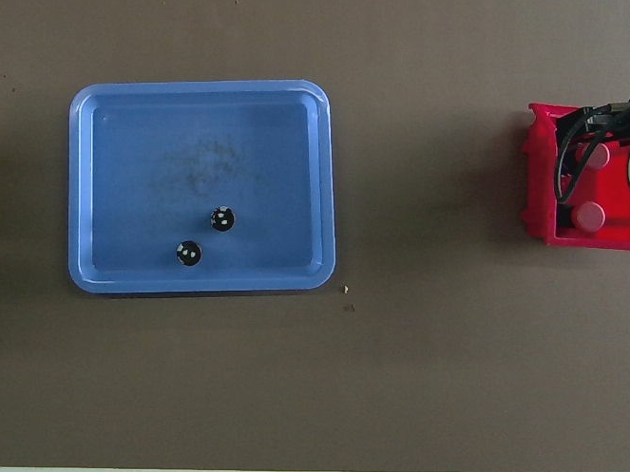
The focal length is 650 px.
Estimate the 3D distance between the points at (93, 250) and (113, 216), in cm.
5.0
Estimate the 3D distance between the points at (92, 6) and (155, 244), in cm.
33.1
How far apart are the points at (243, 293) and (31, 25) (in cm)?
45.6
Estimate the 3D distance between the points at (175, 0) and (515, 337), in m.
0.622
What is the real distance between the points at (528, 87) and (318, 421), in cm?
51.2
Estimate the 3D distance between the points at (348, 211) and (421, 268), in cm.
11.9
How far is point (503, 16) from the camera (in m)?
0.877
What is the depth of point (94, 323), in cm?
83.8
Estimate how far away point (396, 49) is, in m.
0.875
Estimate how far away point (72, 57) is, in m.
0.875
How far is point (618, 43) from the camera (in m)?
0.875
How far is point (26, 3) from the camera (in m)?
0.881
